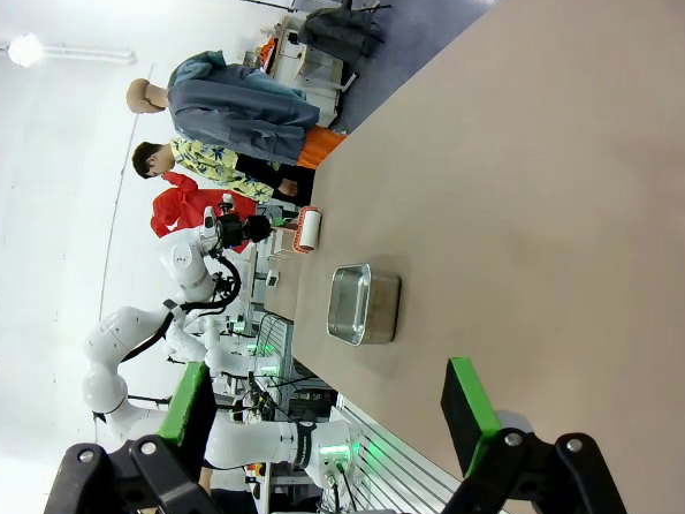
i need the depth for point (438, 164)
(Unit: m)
0.578 meters
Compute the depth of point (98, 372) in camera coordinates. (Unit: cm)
82.4 centimeters
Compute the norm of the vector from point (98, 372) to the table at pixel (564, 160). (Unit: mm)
972 millimeters
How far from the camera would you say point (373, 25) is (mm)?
3318 millimeters
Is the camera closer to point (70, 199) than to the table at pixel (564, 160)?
No
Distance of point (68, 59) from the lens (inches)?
147.3 inches
